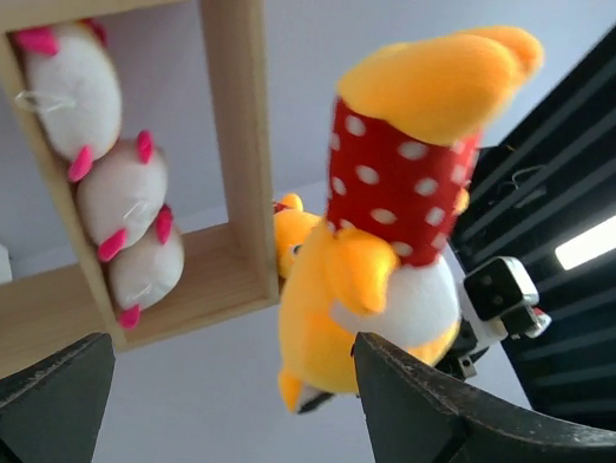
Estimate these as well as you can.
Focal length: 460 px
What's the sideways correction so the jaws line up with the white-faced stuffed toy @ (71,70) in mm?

left: 140 mm

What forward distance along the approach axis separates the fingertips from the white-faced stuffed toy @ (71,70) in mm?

294 mm

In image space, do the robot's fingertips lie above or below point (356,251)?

below

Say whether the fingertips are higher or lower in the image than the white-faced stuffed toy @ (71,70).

lower

